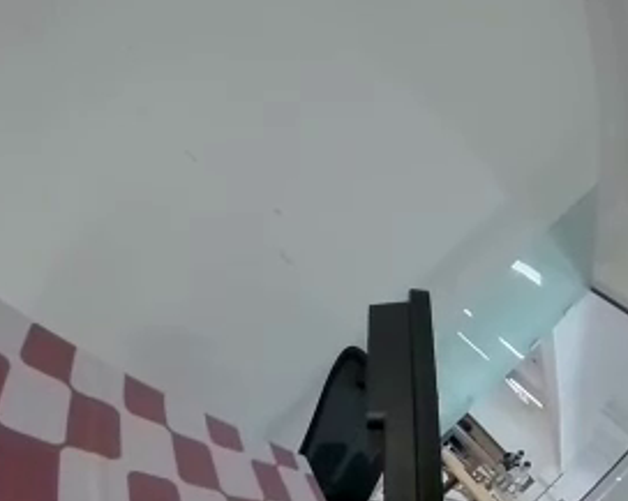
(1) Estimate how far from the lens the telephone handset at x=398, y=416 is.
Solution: 9.7 centimeters
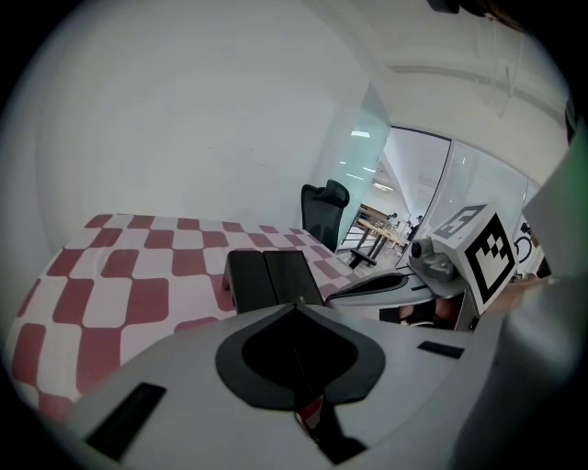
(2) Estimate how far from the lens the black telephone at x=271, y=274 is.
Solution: 17.0 centimeters
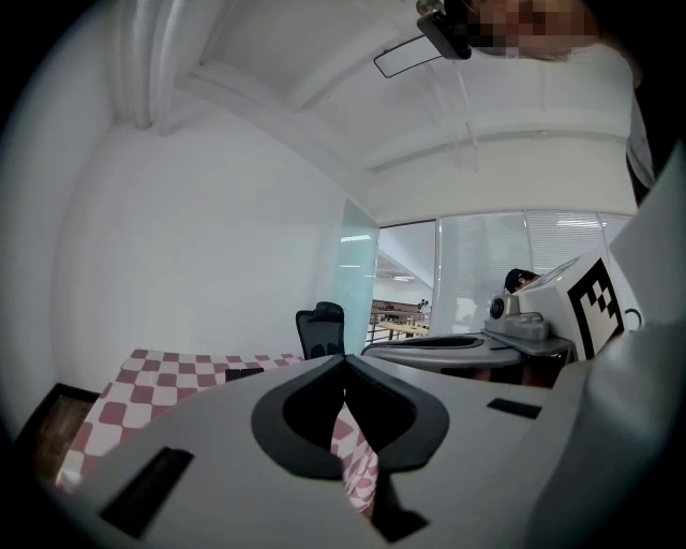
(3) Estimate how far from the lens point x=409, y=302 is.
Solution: 321.7 centimeters
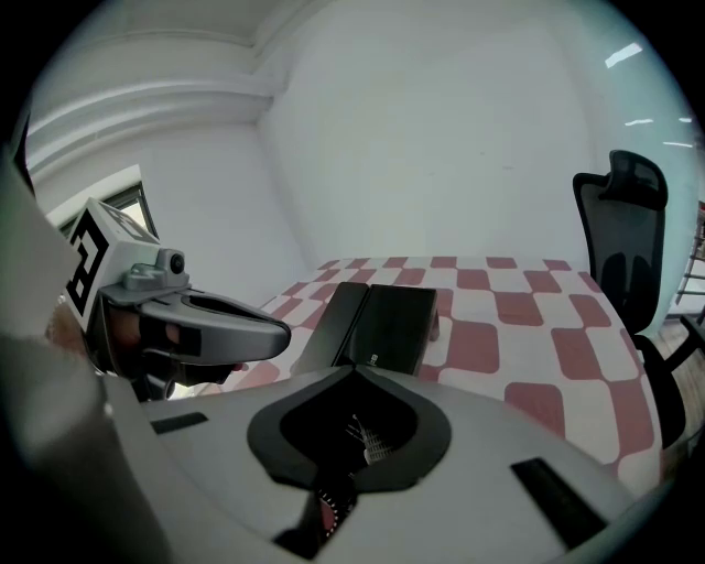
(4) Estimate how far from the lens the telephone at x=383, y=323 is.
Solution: 15.0 centimeters
